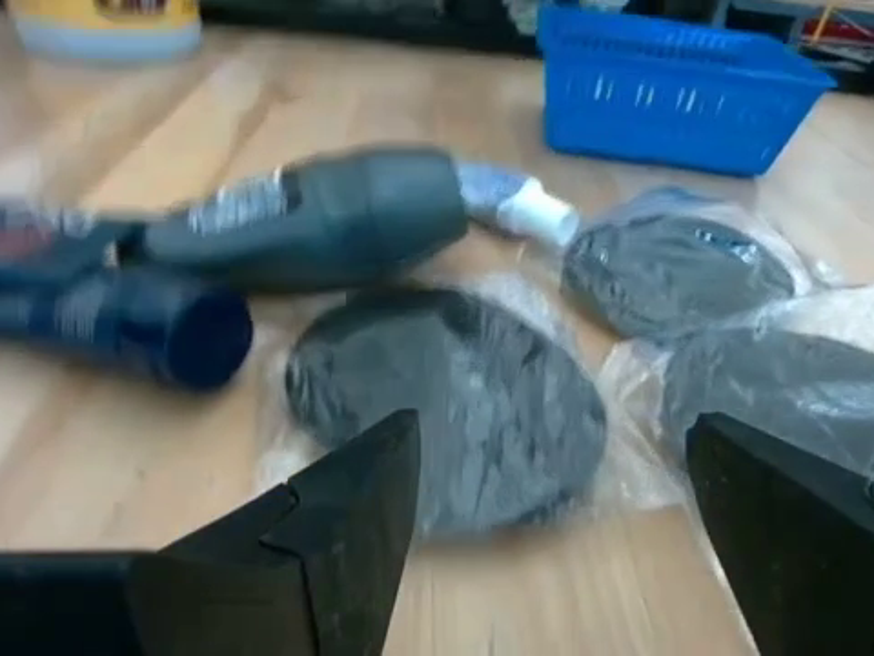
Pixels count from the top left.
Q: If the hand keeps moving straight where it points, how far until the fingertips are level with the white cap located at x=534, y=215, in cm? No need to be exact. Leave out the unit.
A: 14
